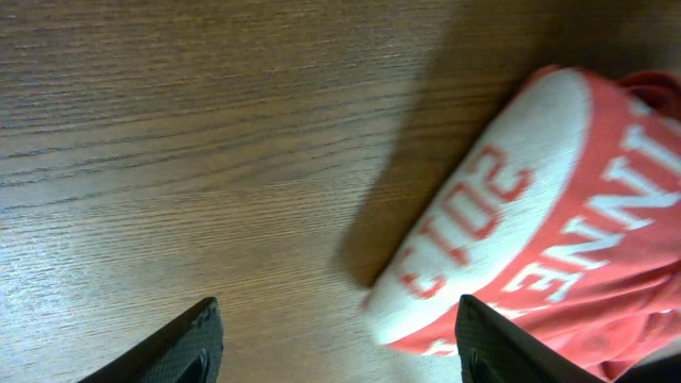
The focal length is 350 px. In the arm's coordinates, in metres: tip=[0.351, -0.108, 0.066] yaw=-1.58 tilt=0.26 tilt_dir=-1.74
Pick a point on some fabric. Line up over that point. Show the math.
Fabric: pixel (543, 235)
Where the gripper would land: (297, 187)
Gap right in the image ≈ 0.106 m
Gap up in the image ≈ -0.017 m
Image right, in the arm's axes = (cos(yaw), sin(yaw)) = (cos(-1.58), sin(-1.58)) = (-0.009, -1.000)
Image up, in the arm's axes = (-sin(yaw), cos(yaw)) = (1.000, -0.009)
Move = gap right × image right + gap up × image up = 0.106 × (-0.009, -1.000) + (-0.017) × (1.000, -0.009) = (-0.018, -0.106) m
Goal = tip + move = (0.351, -0.108) + (-0.018, -0.106) = (0.333, -0.214) m
Length of the move = √((-0.018)² + (-0.106)²) = 0.108 m
Already lined up (within 0.02 m)? 0.108 ≥ 0.02, so no
